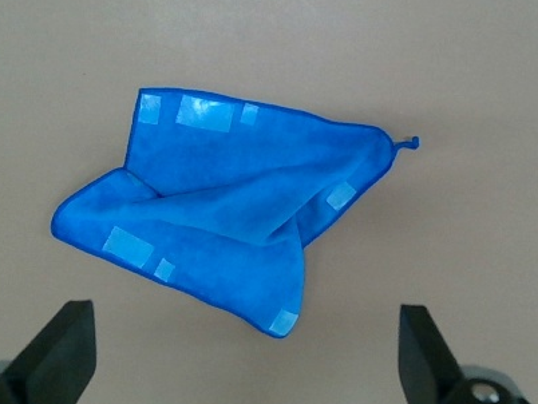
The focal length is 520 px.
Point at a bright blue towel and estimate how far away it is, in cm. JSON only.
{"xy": [230, 183], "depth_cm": 55.1}
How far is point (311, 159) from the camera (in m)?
0.541
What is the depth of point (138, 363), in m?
0.583
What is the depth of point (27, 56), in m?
0.525
